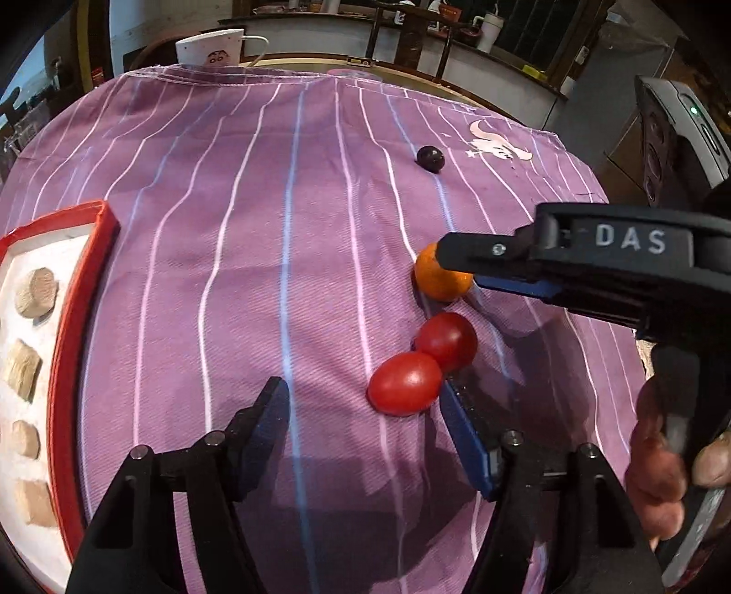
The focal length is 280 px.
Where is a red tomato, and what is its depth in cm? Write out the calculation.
Position in the image: (407, 382)
Edges: (370, 402), (439, 367)
Apparent size = √((439 − 370)² + (402 − 367)²) = 77 px
Physical size ≈ 3.4 cm
Depth = focal length × physical size / apparent size = 280 × 3.4 / 77 = 12.4 cm
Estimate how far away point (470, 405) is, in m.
0.090
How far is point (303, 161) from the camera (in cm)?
20.9
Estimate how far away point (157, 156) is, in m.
0.186
